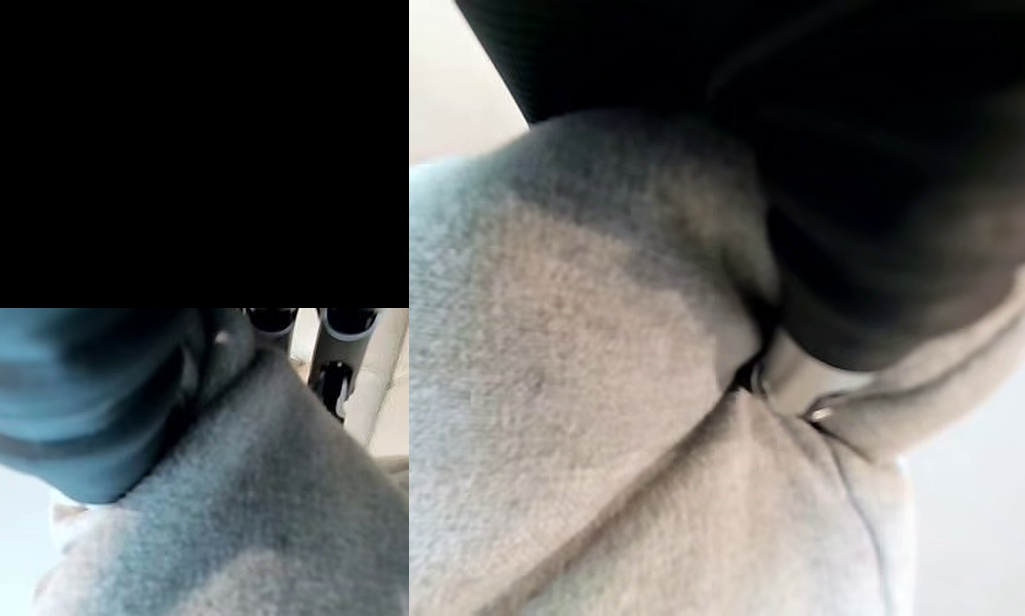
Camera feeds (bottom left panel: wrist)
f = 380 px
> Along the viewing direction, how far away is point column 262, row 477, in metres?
0.082 m
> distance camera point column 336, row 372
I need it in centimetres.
14.1 cm
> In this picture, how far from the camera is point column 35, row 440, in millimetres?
60 mm
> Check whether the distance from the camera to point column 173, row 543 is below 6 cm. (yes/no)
no
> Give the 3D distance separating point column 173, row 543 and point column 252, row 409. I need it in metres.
0.034 m
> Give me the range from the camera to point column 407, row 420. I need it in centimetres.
58.0 cm
